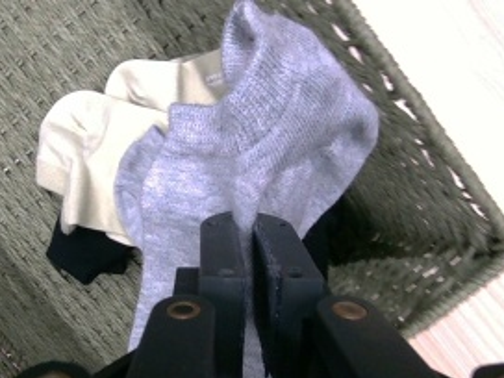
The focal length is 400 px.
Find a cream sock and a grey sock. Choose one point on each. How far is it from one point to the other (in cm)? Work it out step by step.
Cream sock: pixel (93, 125), depth ≈ 25.0 cm
Grey sock: pixel (264, 152), depth ≈ 11.4 cm
Difference across the image ≈ 9.6 cm
Depth difference = 25.0 - 11.4 = 13.6 cm
Distance = √(difference across the image² + depth difference²) = √(9.6² + 13.6²) = 16.6 cm
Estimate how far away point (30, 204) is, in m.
0.27
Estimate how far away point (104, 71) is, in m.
0.27
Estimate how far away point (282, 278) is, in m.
0.08
